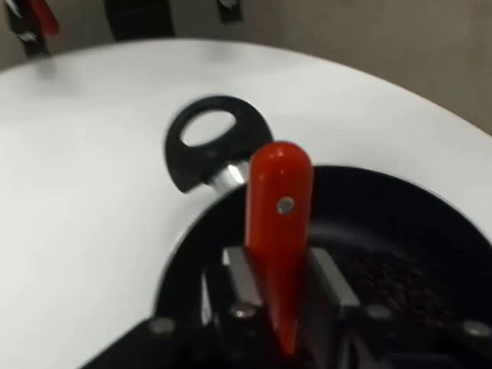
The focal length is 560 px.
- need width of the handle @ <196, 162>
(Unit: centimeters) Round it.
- Around 8 centimeters, I'd say.
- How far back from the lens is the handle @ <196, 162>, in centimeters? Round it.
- The depth is 42 centimeters.
